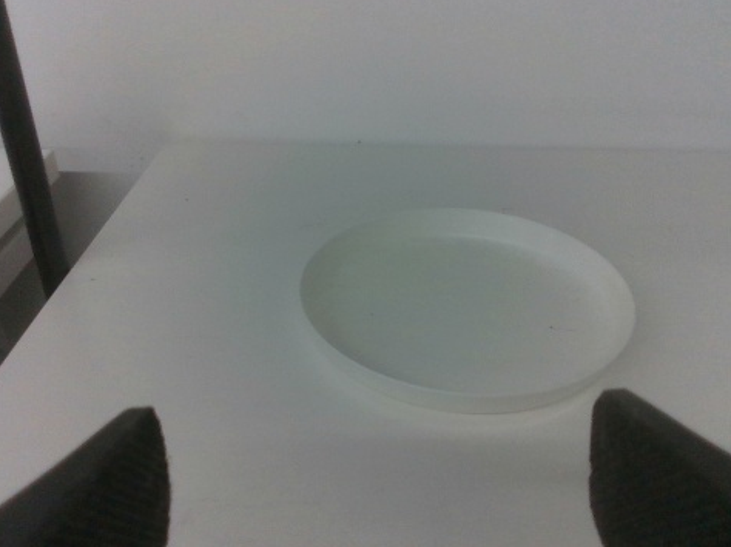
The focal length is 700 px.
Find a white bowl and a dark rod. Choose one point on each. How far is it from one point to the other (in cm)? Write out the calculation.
White bowl: at (471, 310), depth ≈ 40.3 cm
Dark rod: at (25, 176), depth ≈ 41.1 cm
Offset in the image plane ≈ 27.2 cm
Depth offset = 41.1 - 40.3 = 0.8 cm
Straight-line distance = √(offset in the image plane² + depth offset²) = √(27.2² + 0.8²) = 27.2 cm
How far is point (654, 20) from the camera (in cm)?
55.4
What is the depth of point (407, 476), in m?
0.300
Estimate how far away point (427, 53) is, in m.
0.578
